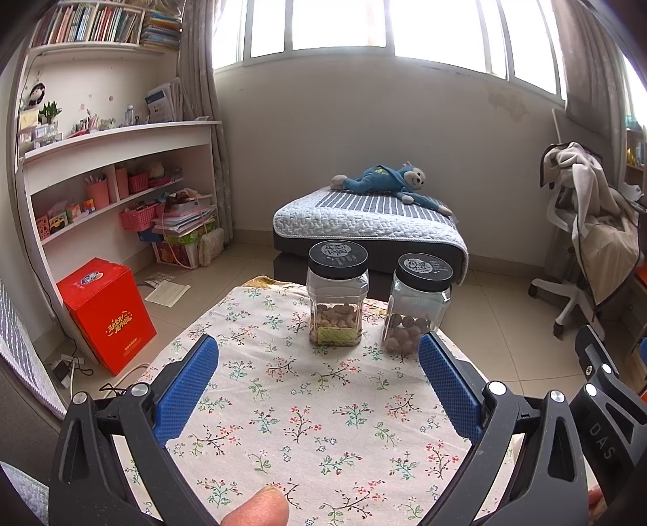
point [404, 411] range from camera (mm)	304
far object point [343, 267] vs point [172, 180]	point [172, 180]
point [240, 244] camera depth (mm)	1433
nearer of point [257, 253] and point [288, 140]	point [288, 140]
point [479, 278] depth estimate (mm)	1098
